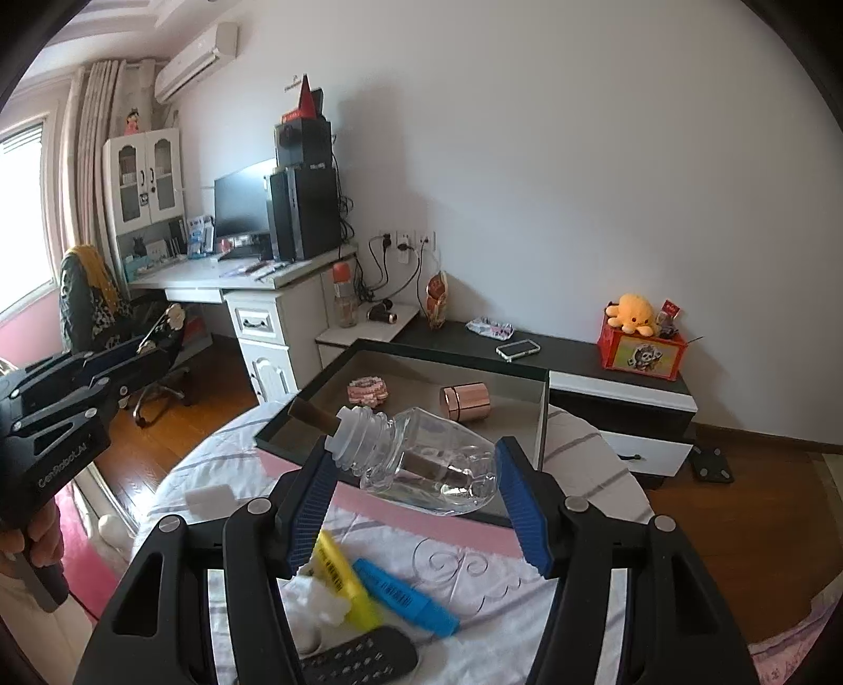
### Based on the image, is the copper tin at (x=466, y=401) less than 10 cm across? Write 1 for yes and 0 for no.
1

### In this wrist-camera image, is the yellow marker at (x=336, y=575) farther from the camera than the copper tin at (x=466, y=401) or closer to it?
Closer.

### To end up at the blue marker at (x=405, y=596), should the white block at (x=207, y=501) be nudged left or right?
Right.

